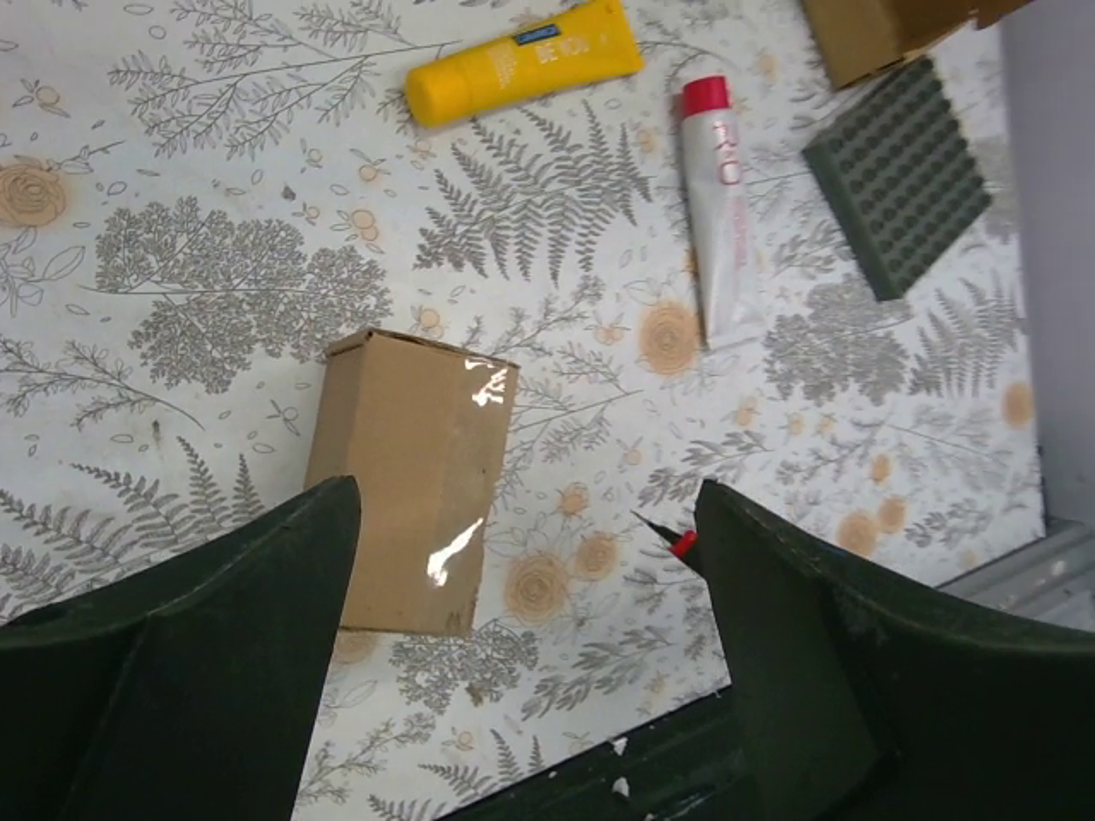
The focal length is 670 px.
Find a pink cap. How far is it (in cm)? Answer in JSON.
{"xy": [705, 94], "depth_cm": 39.4}
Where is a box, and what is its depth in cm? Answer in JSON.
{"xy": [416, 411], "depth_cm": 25.1}
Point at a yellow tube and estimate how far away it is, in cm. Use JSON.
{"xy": [579, 47], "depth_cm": 36.8}
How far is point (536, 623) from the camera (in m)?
0.388
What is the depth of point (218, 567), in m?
0.093
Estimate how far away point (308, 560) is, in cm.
11.8
